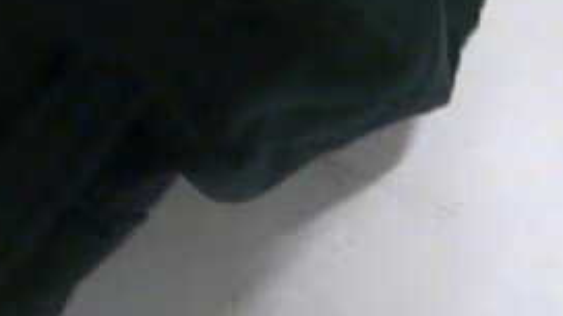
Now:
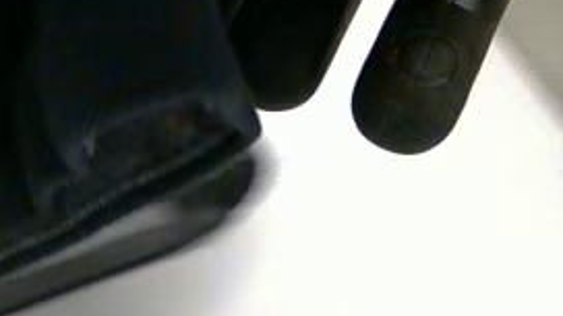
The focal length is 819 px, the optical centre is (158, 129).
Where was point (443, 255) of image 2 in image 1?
out of view
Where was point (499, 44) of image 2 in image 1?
out of view
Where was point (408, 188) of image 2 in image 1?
out of view
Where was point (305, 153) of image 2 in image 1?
out of view
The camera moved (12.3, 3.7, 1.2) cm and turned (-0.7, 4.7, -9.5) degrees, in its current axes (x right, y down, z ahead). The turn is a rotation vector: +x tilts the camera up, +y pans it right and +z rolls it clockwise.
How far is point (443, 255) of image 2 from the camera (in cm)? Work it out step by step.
Match in image 1: out of view, so can't triangulate
Depth by eye: about 37.3 cm
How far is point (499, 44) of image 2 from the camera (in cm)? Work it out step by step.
Match in image 1: out of view, so can't triangulate
Depth by eye: about 59.4 cm
